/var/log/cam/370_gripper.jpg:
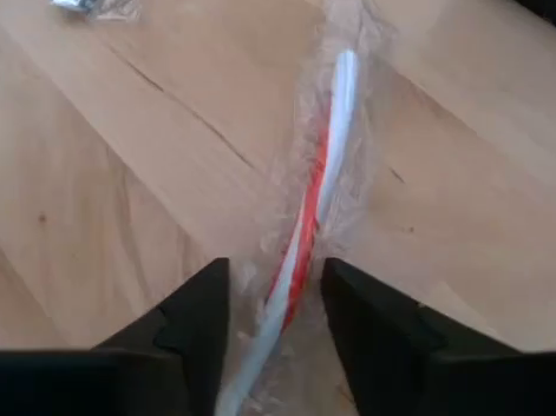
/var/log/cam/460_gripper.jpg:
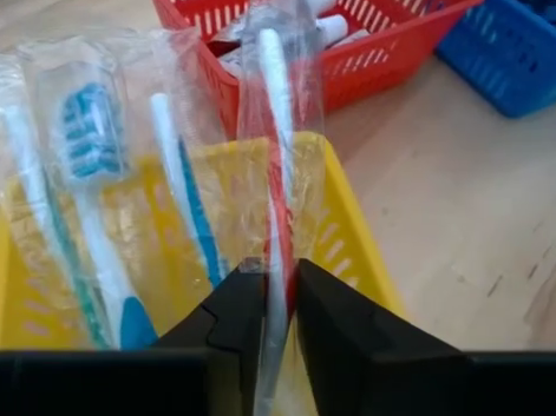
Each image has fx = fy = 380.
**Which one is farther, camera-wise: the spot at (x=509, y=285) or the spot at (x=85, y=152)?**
the spot at (x=509, y=285)

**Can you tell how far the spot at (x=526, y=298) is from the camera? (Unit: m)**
around 0.178m

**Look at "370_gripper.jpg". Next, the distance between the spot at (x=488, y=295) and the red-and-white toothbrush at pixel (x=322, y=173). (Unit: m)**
around 0.047m

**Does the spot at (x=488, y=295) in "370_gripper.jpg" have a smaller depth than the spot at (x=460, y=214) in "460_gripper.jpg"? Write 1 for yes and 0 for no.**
1

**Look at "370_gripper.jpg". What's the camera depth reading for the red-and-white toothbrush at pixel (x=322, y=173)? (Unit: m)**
around 0.095m

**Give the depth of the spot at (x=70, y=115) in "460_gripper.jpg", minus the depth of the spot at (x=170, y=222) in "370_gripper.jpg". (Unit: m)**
0.028m

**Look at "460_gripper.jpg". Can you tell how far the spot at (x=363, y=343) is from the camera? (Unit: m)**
around 0.062m

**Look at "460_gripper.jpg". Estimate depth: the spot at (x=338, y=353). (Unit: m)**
around 0.070m

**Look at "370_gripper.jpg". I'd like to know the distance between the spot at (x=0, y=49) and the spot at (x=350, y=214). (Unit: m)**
around 0.116m

